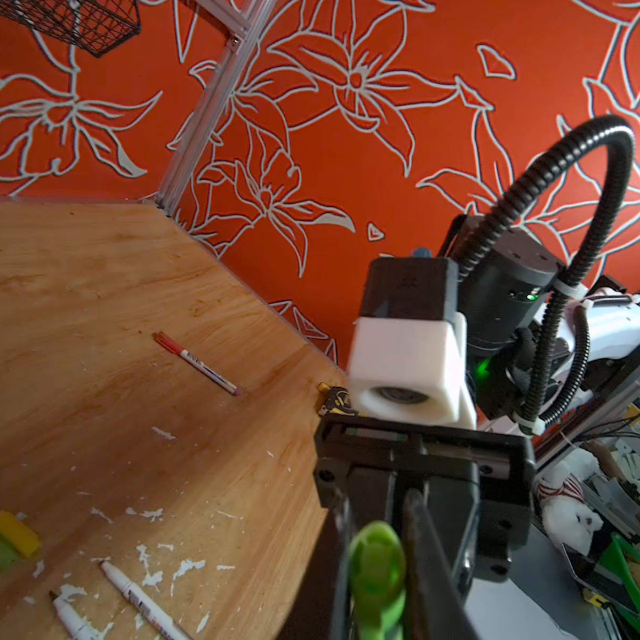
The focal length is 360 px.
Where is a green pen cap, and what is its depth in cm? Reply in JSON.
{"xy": [376, 571], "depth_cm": 7.0}
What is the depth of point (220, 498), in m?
0.415
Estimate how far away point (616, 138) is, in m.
0.134
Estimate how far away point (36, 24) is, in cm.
37.8
